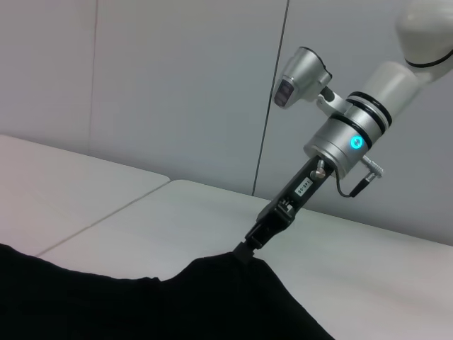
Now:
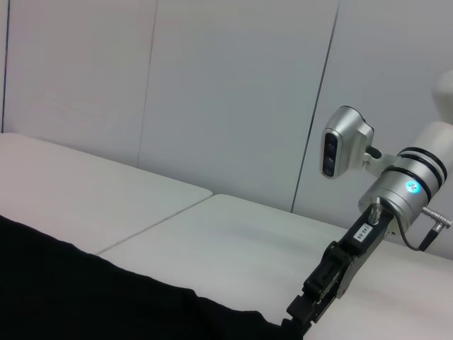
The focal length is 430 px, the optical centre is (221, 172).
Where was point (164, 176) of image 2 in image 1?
[118, 163]
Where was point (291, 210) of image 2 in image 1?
[252, 193]
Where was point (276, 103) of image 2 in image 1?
[232, 81]
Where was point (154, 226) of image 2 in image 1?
[105, 219]
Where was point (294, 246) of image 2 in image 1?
hidden
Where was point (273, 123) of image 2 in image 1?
[230, 103]
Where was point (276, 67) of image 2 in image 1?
[230, 43]
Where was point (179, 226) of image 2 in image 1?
[133, 217]
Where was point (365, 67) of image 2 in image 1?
[321, 41]
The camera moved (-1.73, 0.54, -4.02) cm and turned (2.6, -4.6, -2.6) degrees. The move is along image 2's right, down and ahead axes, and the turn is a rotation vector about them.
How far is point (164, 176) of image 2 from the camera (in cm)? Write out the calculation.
Same point in image 1: (118, 163)
Lens distortion: small
Without the rotation = (118, 163) rotated by (-2.6, 4.6, 2.6) degrees = (154, 179)
Parallax in x = 154 − 164 = -10 px
Pixels from centre = 154 − 221 = -67 px
Depth = (focal length × move right − pixels from centre × move ahead) ÷ parallax = (430 × (-1.73) − (-67) × (-4.02)) ÷ (-10) = (-743.9 − 269.34) ÷ (-10) = -1013.24 ÷ (-10) = 101.3 cm
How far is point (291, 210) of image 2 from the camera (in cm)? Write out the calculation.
Same point in image 1: (252, 193)
Lens distortion: small
Without the rotation = (252, 193) rotated by (-2.6, 4.6, 2.6) degrees = (286, 215)
Parallax in x = 286 − 291 = -5 px, too small to triangulate
Estimated depth ≈ 90.7 cm
